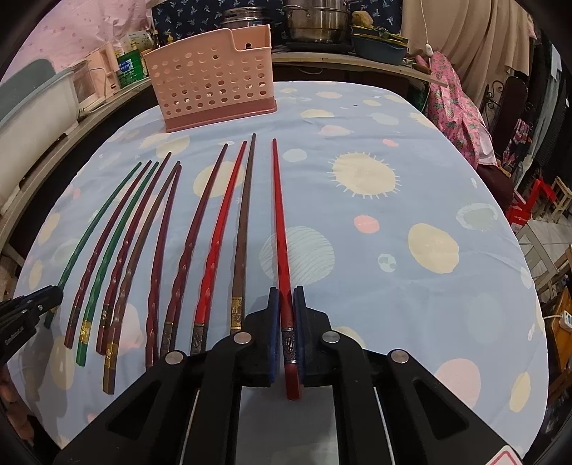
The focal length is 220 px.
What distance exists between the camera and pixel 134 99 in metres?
0.54

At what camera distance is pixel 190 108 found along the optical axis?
270mm

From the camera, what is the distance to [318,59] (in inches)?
21.63

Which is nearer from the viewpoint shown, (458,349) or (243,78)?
(458,349)

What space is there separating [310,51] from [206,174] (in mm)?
872

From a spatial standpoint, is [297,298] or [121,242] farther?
[121,242]

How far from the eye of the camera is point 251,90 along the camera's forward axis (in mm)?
263

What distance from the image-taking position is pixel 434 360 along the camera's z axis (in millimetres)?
96

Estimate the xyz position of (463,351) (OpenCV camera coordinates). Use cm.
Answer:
(11.2, 7.1, 9.5)

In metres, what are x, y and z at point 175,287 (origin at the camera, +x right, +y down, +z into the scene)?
(-0.075, 0.032, 0.134)

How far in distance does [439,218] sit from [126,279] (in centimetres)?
26.2

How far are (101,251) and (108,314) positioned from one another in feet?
0.24

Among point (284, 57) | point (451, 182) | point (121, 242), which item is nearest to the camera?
point (121, 242)

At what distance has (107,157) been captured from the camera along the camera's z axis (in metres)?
0.28

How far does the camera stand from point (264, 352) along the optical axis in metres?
0.07

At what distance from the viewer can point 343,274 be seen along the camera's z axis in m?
0.14

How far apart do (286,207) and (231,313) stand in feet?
0.30

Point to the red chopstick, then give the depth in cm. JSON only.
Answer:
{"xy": [279, 215], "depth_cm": 16.6}
